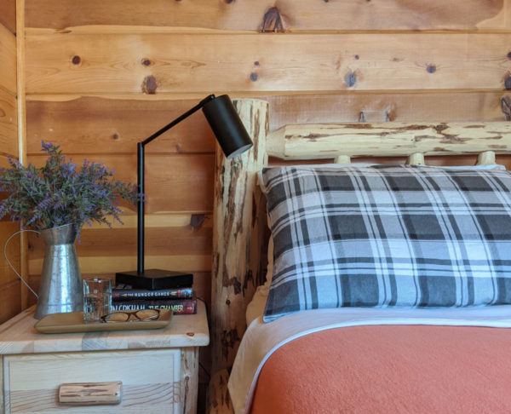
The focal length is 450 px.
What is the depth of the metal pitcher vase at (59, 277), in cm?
115.9
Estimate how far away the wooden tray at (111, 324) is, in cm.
102.1
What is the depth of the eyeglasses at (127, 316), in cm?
107.2
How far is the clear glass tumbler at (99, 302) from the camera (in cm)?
106.7
